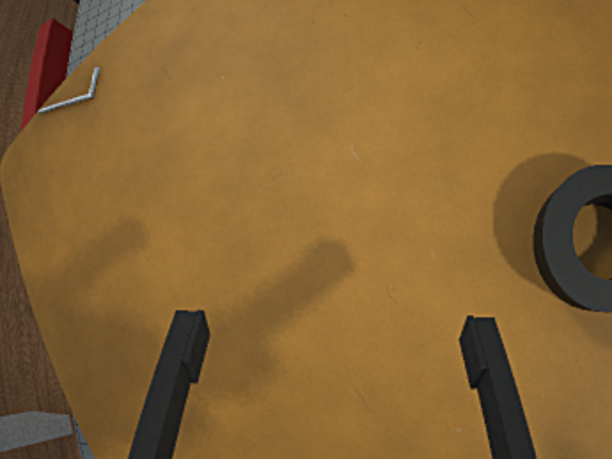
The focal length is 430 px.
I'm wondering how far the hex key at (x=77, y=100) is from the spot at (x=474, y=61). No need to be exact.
approximately 24 centimeters
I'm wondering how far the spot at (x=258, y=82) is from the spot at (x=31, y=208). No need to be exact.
approximately 18 centimeters
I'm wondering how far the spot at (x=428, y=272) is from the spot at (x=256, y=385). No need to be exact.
approximately 9 centimeters
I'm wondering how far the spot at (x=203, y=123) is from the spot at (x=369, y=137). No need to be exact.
approximately 9 centimeters
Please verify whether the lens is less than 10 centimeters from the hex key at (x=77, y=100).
no
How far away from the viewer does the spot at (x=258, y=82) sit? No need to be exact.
approximately 21 centimeters
